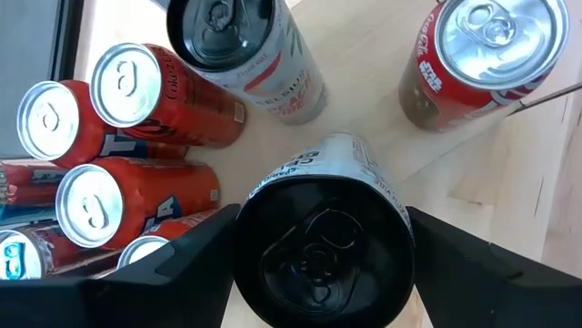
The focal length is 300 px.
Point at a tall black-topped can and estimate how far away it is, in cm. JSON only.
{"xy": [324, 247], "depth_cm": 8.8}
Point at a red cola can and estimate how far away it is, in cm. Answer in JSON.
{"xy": [120, 192], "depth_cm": 18.5}
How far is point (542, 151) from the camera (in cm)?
27.3
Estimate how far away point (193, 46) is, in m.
0.138
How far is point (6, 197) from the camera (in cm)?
20.1
